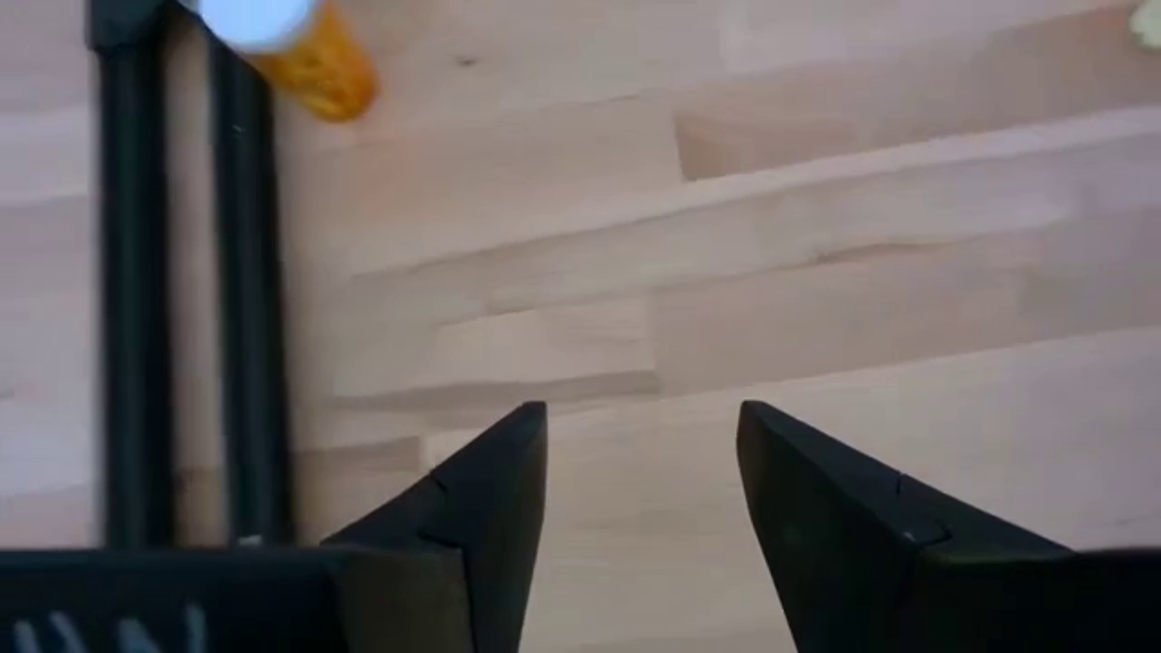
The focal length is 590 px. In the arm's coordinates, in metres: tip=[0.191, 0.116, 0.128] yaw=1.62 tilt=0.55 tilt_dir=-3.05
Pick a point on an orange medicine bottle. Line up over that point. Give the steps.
Orange medicine bottle: pixel (287, 35)
Spot straight below the gripper: (619, 443)
Error right in the picture ≈ -0.127 m
Error up in the picture ≈ 0.153 m
Picture right, in the arm's axes = (cos(yaw), sin(yaw)) = (cos(1.62), sin(1.62)) = (-0.049, 0.999)
Picture up, in the arm's axes = (-sin(yaw), cos(yaw)) = (-0.999, -0.049)
Move = error right · picture right + error up · picture up = -0.127 · (-0.049, 0.999) + 0.153 · (-0.999, -0.049) = (-0.147, -0.134) m
New position = tip + move = (0.191, 0.116) + (-0.147, -0.134) = (0.044, -0.018) m
Length of the move = √((-0.147)² + (-0.134)²) = 0.199 m
Already lined up (within 0.02 m)? 0.199 ≥ 0.02, so no
